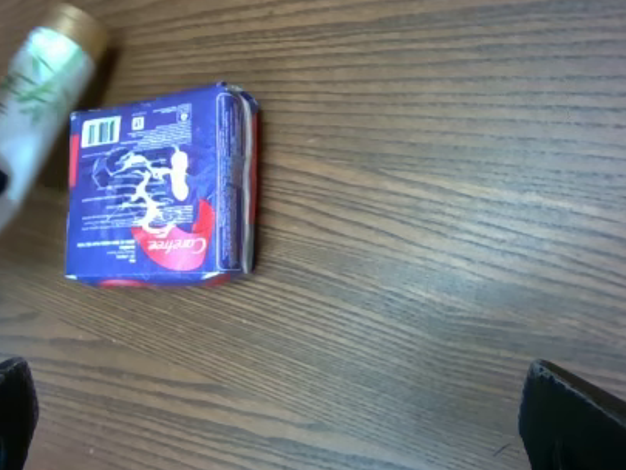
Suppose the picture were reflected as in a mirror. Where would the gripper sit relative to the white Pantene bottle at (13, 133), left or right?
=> left
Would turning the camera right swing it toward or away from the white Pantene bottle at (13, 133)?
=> away from
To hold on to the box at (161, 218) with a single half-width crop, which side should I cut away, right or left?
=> right
